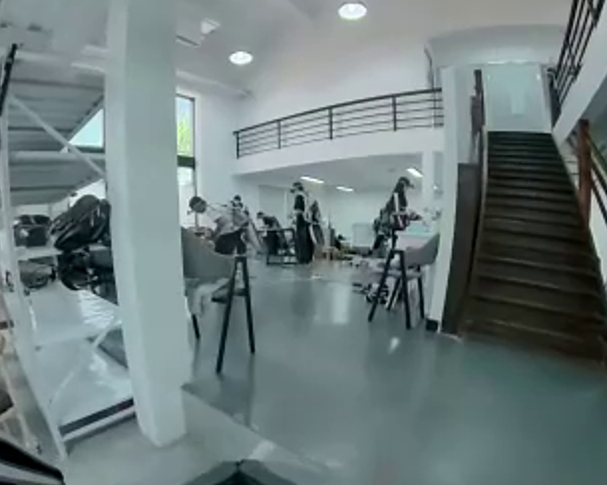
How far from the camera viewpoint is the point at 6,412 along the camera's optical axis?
0.695 m

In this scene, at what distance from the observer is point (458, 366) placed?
169.6 centimetres

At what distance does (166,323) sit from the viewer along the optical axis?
1211mm

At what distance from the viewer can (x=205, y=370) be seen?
1.488 m

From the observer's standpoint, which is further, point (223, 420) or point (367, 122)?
point (367, 122)

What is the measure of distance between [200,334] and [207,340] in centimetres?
8.4

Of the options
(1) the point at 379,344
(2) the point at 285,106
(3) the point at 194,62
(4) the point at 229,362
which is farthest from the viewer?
(2) the point at 285,106

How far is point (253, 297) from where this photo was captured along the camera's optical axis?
331.6cm

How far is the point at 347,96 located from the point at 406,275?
559.9 cm

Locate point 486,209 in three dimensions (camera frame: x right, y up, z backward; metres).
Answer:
(2.157, 0.453, -3.497)

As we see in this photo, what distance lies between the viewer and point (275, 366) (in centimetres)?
160.4

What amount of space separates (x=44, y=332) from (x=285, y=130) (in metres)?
7.240

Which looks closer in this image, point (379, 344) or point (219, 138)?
point (379, 344)

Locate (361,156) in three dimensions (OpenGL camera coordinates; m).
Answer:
(1.237, 1.848, -6.621)

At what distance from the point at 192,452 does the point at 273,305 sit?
190.0 cm

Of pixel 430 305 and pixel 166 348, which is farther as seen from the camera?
pixel 430 305

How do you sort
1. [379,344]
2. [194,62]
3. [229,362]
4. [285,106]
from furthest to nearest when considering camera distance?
[285,106]
[194,62]
[379,344]
[229,362]

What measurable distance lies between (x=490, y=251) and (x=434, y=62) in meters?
5.580

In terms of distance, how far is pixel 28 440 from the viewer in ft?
2.433

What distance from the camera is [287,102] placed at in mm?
7532

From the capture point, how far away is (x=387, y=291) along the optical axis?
10.724 feet

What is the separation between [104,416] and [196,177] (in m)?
6.719

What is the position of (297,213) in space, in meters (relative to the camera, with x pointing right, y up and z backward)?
(-0.101, 0.521, -5.538)
